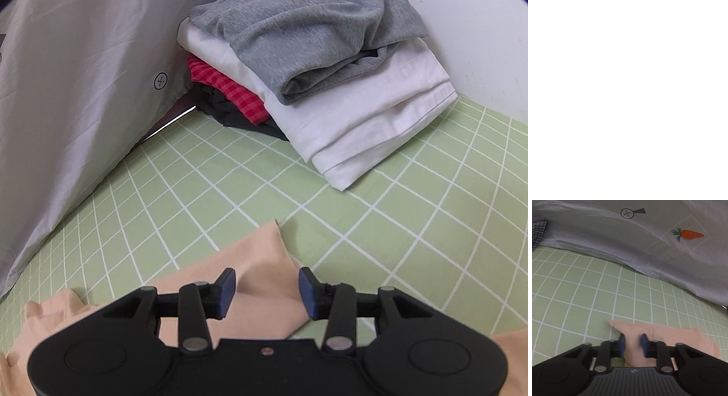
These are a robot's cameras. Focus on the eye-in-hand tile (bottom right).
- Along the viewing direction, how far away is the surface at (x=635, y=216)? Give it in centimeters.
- ~19.3 cm.
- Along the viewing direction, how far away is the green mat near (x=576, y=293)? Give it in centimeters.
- ~19.0 cm.
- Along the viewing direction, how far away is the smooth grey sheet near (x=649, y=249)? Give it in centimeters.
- ~25.8 cm.
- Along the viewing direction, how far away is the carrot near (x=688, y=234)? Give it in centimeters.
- ~20.3 cm.
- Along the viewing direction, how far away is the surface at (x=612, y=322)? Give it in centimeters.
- ~17.6 cm.
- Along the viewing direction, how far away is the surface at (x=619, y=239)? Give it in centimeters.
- ~24.6 cm.
